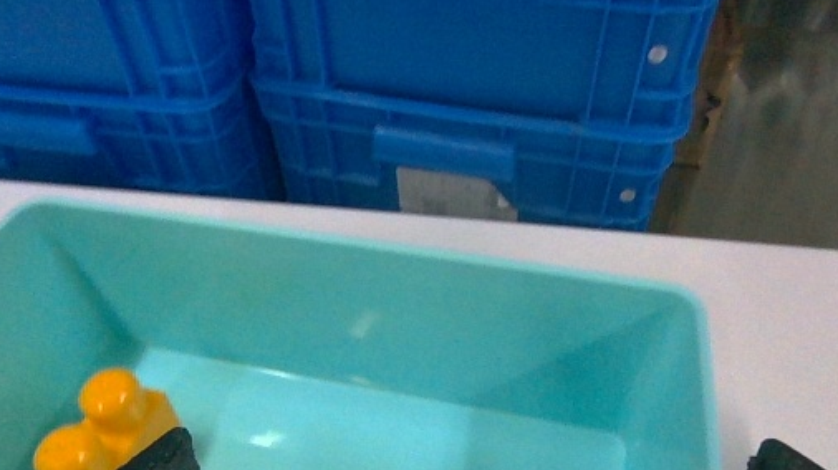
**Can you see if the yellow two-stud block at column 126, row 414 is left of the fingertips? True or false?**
true

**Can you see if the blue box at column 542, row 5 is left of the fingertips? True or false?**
false

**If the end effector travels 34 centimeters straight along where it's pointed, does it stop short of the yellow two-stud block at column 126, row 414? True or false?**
false

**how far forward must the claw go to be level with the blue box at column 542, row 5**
around 359 millimeters

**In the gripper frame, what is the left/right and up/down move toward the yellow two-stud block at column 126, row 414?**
138 millimeters to the left, 119 millimeters down

